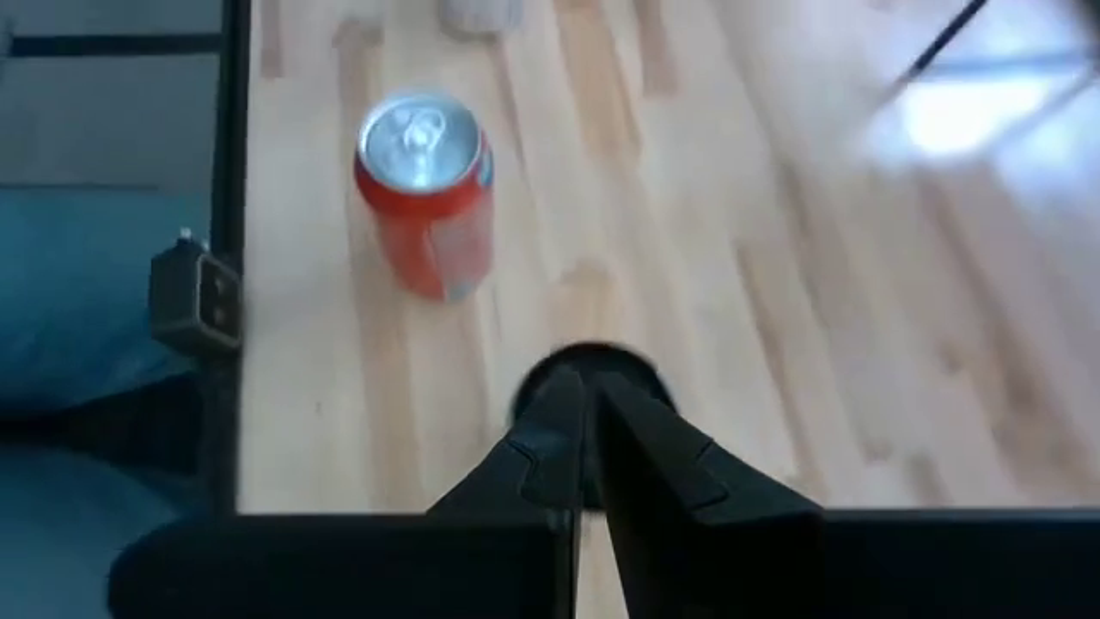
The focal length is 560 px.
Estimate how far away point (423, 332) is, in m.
0.34
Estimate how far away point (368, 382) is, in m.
0.33
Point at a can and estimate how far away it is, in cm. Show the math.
Pixel: (421, 153)
Edge pixels: (363, 196), (490, 196)
Apparent span = 490 − 363 = 127 px
Actual span ≈ 5.7 cm
Depth = focal length × actual span / apparent span = 560 × 5.7 / 127 = 25.1 cm
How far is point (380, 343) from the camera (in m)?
0.34
